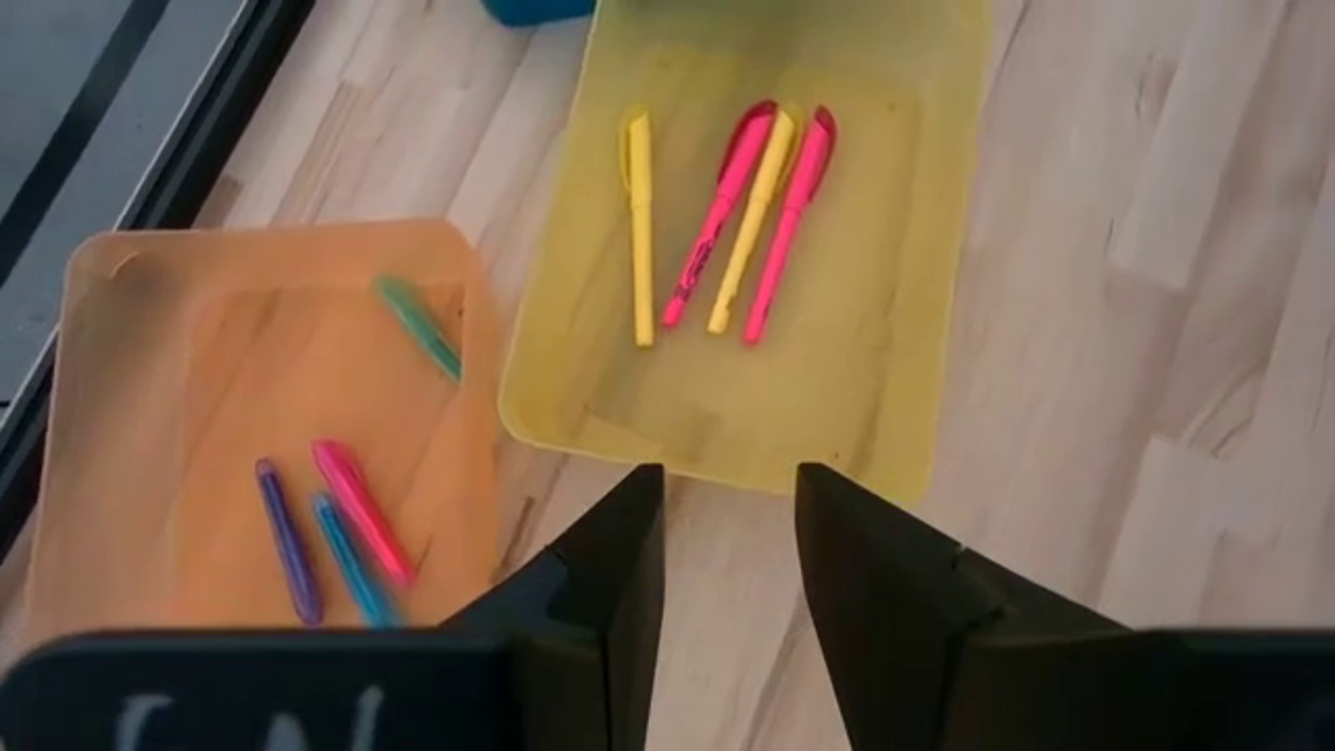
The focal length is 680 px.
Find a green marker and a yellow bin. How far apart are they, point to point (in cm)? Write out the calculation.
Green marker: pixel (397, 291), depth ≈ 36.4 cm
Yellow bin: pixel (720, 407), depth ≈ 35.6 cm
Difference in the image plane ≈ 18.5 cm
Depth difference = 36.4 - 35.6 = 0.8 cm
Straight-line distance = √(difference in the image plane² + depth difference²) = √(18.5² + 0.8²) = 18.5 cm
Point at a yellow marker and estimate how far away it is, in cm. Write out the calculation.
Position in the image: (785, 126)
Opposite edges: (718, 332), (789, 116)
Apparent size = √((789 - 718)² + (332 - 116)²) = 227 px
True size ≈ 12.6 cm
Depth = focal length · true size / apparent size = 680 · 12.6 / 227 = 37.7 cm
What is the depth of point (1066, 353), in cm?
35.7
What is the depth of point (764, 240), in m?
0.367
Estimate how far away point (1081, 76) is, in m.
0.382
